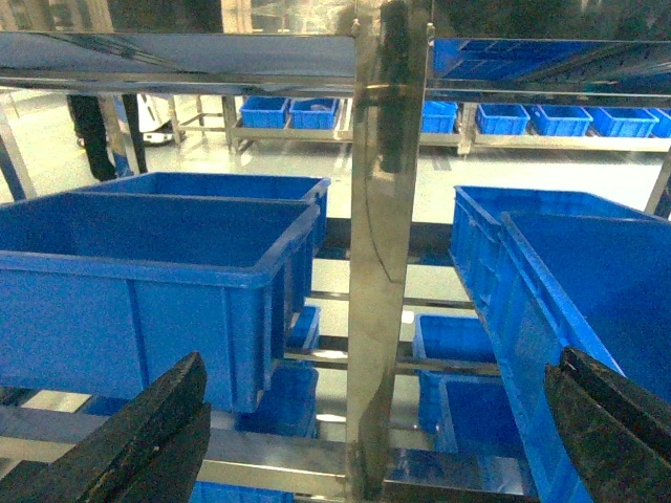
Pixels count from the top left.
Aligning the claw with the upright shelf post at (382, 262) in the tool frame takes 0.7 in to the right and 3.0 in down.
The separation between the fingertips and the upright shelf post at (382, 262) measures 7.5 in.
